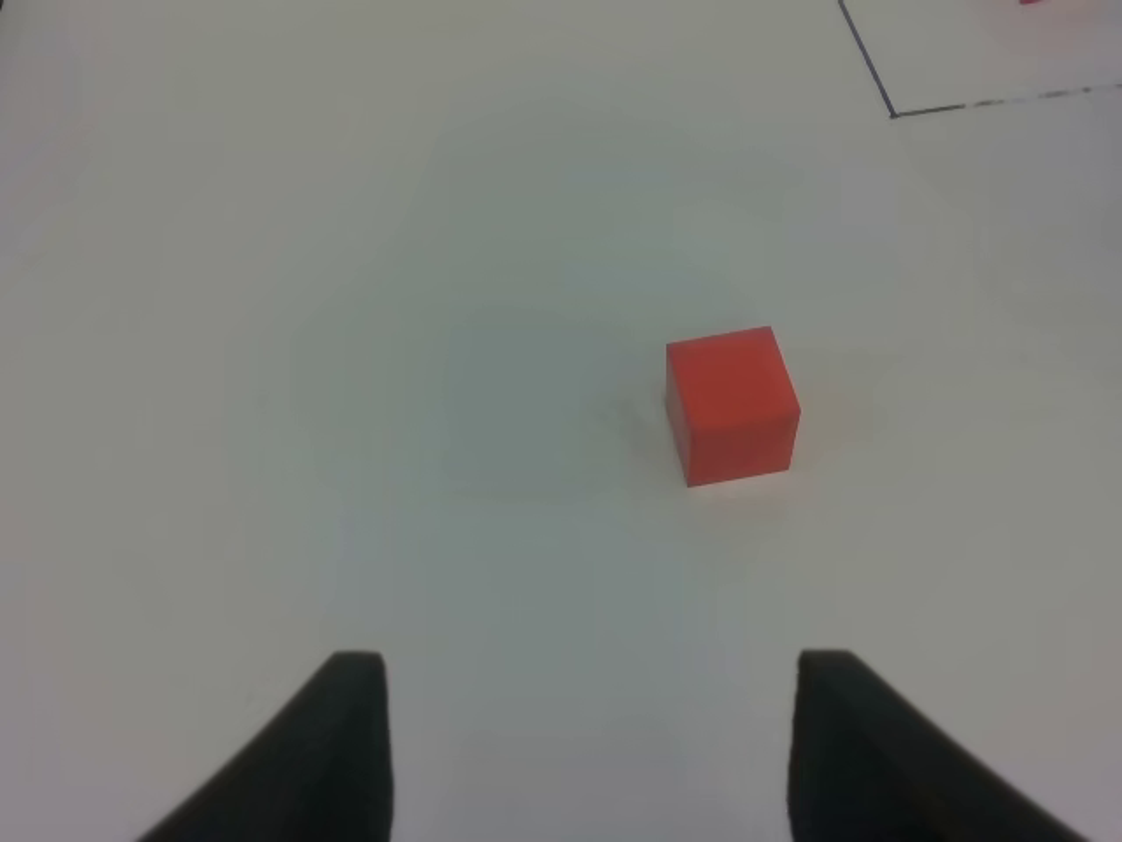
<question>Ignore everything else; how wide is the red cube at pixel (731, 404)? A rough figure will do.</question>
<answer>Somewhere near 5cm.</answer>
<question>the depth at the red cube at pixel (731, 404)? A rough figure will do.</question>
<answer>36cm.</answer>
